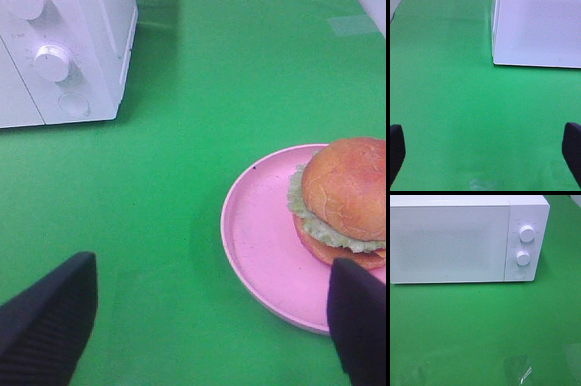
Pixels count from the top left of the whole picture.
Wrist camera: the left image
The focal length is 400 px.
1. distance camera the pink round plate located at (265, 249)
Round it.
~0.39 m
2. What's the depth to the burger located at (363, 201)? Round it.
~0.30 m
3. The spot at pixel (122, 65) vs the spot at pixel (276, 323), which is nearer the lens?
the spot at pixel (276, 323)
